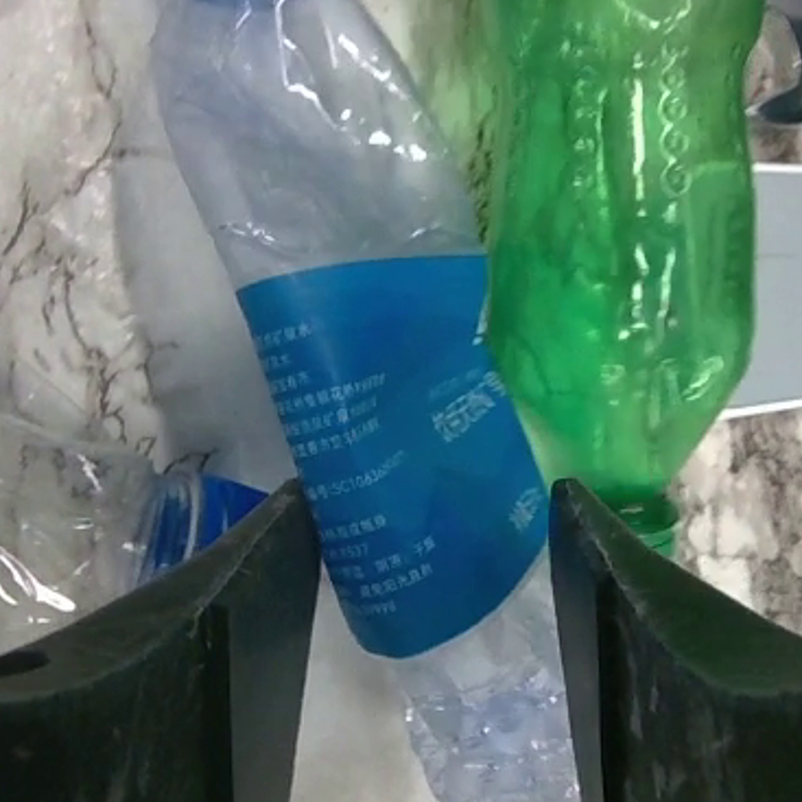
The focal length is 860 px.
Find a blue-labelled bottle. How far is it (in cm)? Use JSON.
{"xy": [385, 425], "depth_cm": 13.6}
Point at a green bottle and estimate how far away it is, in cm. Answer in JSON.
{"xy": [626, 184], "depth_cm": 17.8}
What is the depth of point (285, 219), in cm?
14.0
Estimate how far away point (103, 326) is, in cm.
17.6
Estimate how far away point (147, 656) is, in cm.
7.6
